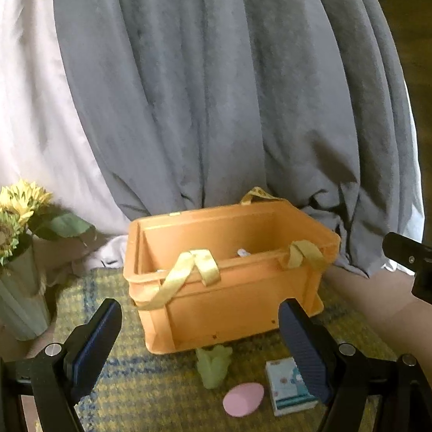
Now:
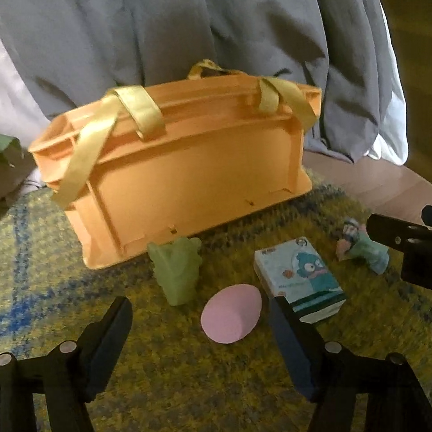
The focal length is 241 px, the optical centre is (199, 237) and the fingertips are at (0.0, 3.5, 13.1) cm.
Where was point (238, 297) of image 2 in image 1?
[250, 390]
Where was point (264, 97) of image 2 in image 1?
[292, 257]
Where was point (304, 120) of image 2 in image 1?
[321, 268]
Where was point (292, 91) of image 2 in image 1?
[313, 254]
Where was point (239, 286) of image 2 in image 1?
[252, 384]
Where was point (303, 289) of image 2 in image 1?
[290, 391]
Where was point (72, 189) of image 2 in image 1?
[152, 307]
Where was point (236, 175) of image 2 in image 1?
[264, 304]
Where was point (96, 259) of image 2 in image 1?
[157, 347]
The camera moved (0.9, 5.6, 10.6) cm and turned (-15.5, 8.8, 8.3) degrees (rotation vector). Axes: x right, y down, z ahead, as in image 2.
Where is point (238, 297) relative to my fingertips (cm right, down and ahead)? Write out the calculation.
Same point in image 1: (250, 390)
Lens distortion: too large to triangulate
Depth: about 16.2 cm
Right of the camera: about 2.7 cm
Down from the camera: about 4.2 cm
From the fingertips = (right, down, depth) - fingertips = (2.7, 4.2, 16.2) - (0.0, 3.5, 13.1) = (2.7, 0.7, 3.1) cm
Between the fingers? no
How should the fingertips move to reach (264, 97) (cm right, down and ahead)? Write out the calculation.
Same point in image 1: (292, 257)
Lens distortion: too large to triangulate
Depth: about 17.4 cm
Right of the camera: about 5.5 cm
Down from the camera: about -11.9 cm
From the fingertips = (right, down, depth) - fingertips = (5.5, -11.9, 17.4) - (0.0, 3.5, 13.1) = (5.5, -15.4, 4.3) cm
Between the fingers? no
